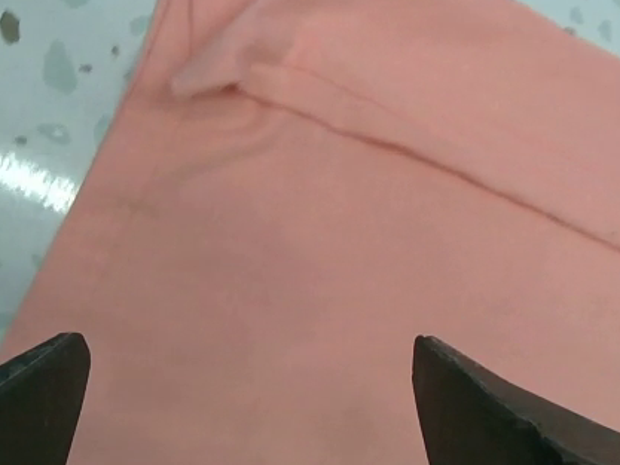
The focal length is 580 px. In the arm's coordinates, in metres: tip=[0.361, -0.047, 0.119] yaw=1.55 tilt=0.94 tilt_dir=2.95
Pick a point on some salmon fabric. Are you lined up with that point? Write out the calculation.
Salmon fabric: at (362, 158)
Spot straight below the gripper: (201, 327)
Error right in the picture ≈ 0.075 m
Error up in the picture ≈ 0.081 m
Picture right, in the arm's axes = (cos(yaw), sin(yaw)) = (cos(1.55), sin(1.55)) = (0.021, 1.000)
Picture up, in the arm's axes = (-sin(yaw), cos(yaw)) = (-1.000, 0.021)
Move = error right × picture right + error up × picture up = 0.075 × (0.021, 1.000) + 0.081 × (-1.000, 0.021) = (-0.079, 0.077) m
Target = tip + move = (0.361, -0.047) + (-0.079, 0.077) = (0.282, 0.030) m
Distance to move = √((-0.079)² + 0.077²) = 0.110 m
Lined up (within 0.02 m)? 0.110 ≥ 0.02, so no
